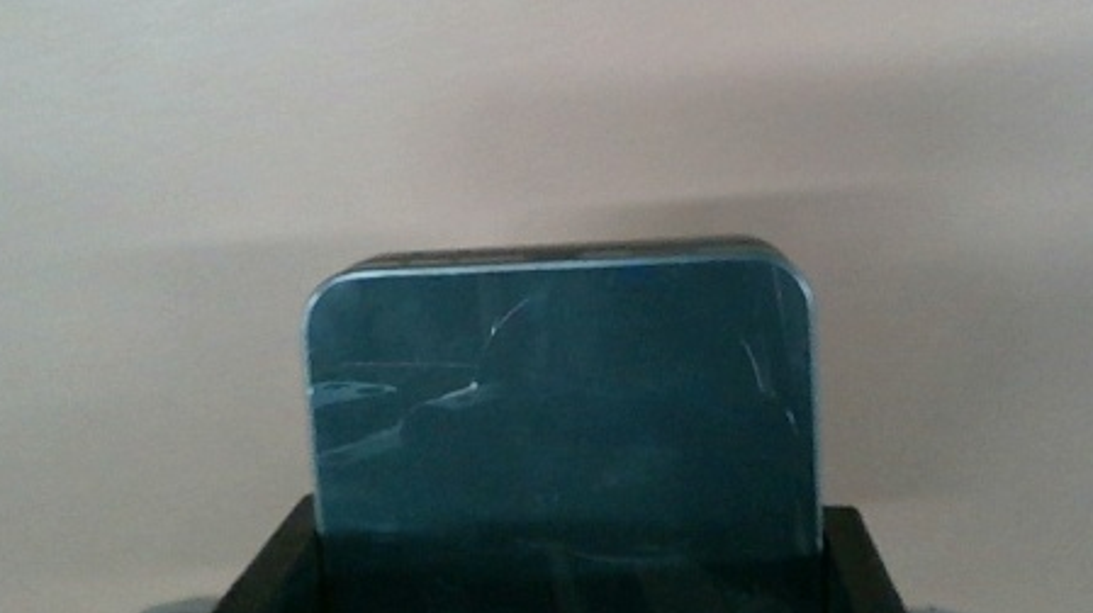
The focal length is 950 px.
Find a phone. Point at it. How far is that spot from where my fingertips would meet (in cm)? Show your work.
Where the fingertips would meet: pixel (589, 538), depth ≈ 16.4 cm
Phone: pixel (565, 441), depth ≈ 13.3 cm
Forward = object depth − fingertip depth = 13.3 − 16.4 = -3.1 cm
Right of the fingertips ≈ -0.1 cm
Down from the fingertips ≈ -2.5 cm
Total distance = √(forward² + right² + down²) = √((-3.1)² + (-0.1)² + (-2.5)²) = 4.0 cm
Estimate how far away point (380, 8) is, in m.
0.23
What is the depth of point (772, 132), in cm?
24.3
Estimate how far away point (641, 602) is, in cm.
13.4
